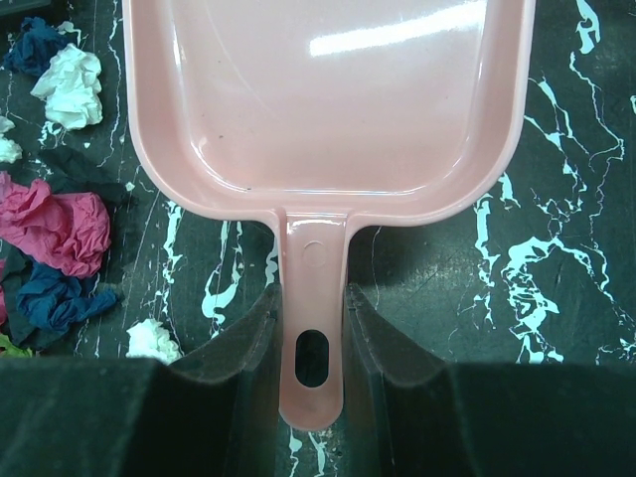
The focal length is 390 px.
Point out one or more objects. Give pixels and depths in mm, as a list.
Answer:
- pink dustpan (328, 109): 159 mm

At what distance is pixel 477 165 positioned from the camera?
0.478ft

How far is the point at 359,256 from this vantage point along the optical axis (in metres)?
0.231

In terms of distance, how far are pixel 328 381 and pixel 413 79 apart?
0.122 meters

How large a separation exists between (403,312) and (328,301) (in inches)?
3.54

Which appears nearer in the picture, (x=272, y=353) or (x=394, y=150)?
(x=272, y=353)

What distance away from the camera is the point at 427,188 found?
159 mm

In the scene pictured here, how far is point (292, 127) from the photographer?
0.162 metres

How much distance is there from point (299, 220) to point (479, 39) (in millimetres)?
98

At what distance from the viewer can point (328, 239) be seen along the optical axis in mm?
142

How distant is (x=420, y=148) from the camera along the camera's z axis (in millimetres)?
158

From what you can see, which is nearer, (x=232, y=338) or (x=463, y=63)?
(x=232, y=338)

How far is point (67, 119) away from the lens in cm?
26.3

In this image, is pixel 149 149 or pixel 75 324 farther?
pixel 75 324

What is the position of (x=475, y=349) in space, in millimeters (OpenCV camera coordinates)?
(86, 58, 212)

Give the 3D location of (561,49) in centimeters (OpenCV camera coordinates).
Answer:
(15.3, -12.1, 24.1)

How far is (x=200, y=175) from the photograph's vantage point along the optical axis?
16.3 cm
